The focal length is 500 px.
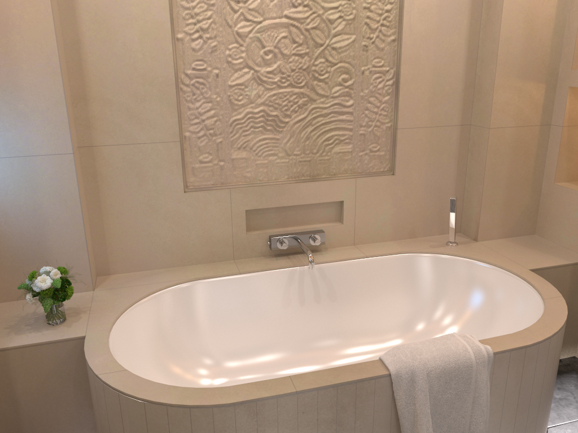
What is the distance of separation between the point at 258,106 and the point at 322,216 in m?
0.65

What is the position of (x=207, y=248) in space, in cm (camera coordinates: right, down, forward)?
(-39, 15, 241)

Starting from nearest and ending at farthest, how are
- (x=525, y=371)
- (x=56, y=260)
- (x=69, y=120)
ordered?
(x=525, y=371) → (x=69, y=120) → (x=56, y=260)

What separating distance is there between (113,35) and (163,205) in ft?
2.45

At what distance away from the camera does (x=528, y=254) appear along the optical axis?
2.48 metres

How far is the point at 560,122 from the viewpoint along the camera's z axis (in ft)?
8.24

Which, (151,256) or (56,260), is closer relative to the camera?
(56,260)

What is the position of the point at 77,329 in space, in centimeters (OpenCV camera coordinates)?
(-78, 42, 186)

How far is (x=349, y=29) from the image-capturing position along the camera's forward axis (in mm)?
2318

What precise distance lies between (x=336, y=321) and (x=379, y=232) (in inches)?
21.4

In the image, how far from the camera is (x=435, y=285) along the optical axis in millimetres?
2531

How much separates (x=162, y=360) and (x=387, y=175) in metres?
1.41

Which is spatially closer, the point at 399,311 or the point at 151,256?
the point at 151,256

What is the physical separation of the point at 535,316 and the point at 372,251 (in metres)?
0.80

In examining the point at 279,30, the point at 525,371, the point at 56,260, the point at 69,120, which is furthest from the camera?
the point at 279,30

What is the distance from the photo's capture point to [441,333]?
2470 millimetres

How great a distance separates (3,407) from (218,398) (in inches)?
35.7

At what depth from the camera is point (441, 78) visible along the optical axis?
249 cm

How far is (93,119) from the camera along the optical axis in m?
2.10

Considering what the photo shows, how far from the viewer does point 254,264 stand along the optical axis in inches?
95.1

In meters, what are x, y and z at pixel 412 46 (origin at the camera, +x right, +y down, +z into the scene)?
(0.59, -0.82, 2.40)

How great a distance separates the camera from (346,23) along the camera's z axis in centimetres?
230

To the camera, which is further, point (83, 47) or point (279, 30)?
point (279, 30)
